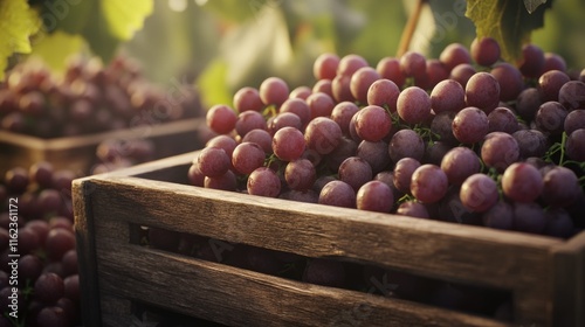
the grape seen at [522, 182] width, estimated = 0.8 inches
